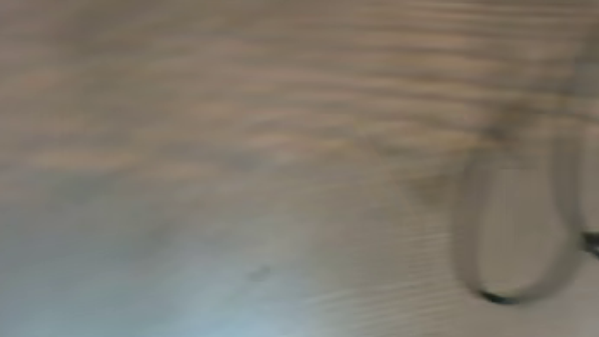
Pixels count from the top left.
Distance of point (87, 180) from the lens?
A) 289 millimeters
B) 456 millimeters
A)
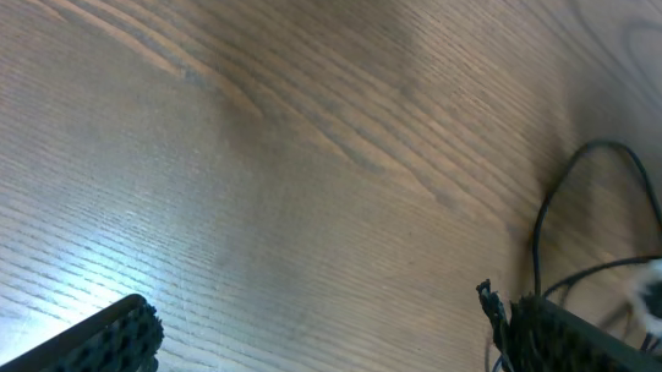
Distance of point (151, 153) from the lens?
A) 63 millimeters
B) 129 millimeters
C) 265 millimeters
C)
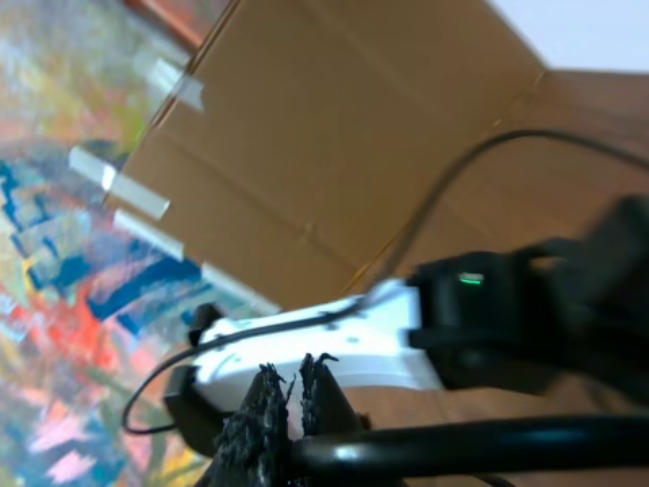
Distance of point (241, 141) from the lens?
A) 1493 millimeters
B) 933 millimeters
B)
